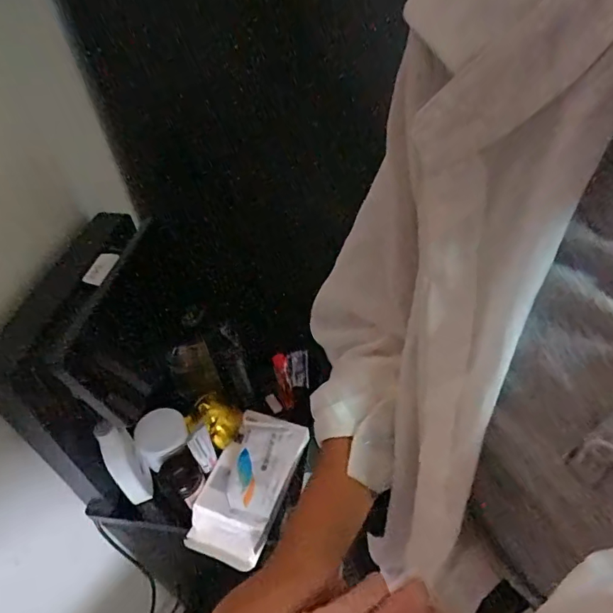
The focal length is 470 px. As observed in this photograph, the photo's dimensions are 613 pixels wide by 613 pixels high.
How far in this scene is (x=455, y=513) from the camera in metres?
0.27

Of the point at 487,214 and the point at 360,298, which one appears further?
the point at 360,298

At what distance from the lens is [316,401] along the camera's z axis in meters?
0.37

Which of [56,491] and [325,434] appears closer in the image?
[325,434]

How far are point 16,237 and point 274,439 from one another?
0.50 m

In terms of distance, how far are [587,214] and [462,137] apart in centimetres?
6.0

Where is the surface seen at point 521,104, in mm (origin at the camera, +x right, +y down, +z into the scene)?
(86, -81, 188)

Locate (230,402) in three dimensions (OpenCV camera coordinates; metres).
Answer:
(-0.131, 0.165, 0.801)

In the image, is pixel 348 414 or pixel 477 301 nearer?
pixel 477 301

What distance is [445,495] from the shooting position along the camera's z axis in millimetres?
271

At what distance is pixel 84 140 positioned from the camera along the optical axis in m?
0.54

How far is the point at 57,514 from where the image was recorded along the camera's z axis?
0.69 m

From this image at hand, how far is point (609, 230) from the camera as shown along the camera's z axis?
179 mm

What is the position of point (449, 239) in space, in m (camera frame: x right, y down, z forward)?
(0.071, -0.033, 0.231)

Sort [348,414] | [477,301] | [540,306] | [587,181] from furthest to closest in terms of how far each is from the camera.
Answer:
1. [348,414]
2. [477,301]
3. [540,306]
4. [587,181]

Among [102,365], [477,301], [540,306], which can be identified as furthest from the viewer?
[102,365]

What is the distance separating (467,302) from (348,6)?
0.33 metres

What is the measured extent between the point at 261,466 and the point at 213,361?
0.610ft

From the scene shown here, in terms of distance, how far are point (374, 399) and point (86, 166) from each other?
48.9 cm

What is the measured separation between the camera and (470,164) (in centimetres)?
20.6

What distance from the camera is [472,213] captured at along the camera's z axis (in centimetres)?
21.7

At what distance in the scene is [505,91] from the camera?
0.623 feet

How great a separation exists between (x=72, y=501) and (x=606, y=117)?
2.591 ft
